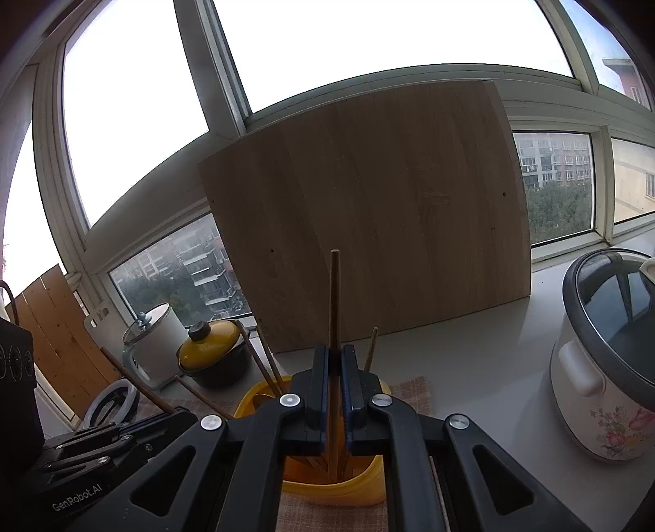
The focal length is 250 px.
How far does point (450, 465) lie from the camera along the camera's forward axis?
0.053m

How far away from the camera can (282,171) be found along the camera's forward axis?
370 millimetres

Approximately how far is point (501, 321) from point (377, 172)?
335mm

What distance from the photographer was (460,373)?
32.2cm

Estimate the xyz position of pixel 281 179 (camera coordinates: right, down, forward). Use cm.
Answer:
(-7.8, -17.0, 37.6)

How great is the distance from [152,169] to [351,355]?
609 millimetres

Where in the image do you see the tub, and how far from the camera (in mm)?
(344, 489), 127 mm

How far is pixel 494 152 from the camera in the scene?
30.6 centimetres

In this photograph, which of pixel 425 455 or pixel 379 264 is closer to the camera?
pixel 425 455

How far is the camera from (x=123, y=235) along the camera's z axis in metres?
0.493

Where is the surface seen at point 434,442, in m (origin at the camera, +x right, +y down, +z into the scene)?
(0.033, 0.050, 0.064)

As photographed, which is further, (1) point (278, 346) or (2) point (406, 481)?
(1) point (278, 346)

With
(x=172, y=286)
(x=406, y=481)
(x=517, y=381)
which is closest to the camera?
(x=406, y=481)

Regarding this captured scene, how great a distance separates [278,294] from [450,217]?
33.1 cm

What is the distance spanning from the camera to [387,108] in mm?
310

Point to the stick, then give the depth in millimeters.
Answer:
[335,303], 126 millimeters

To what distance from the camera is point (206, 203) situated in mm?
455

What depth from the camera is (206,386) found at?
0.446 m

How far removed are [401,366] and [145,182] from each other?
0.659 m
